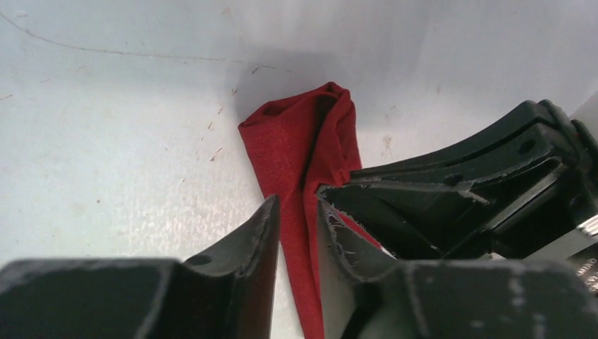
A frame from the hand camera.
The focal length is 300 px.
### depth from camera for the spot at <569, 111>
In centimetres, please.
41.4 cm

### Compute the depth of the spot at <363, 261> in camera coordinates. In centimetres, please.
7.6 cm

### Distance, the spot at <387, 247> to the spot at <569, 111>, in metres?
0.414 m

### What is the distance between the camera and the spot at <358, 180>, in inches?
7.1 in

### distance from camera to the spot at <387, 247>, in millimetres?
183 mm

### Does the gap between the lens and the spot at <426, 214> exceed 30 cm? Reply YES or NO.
NO

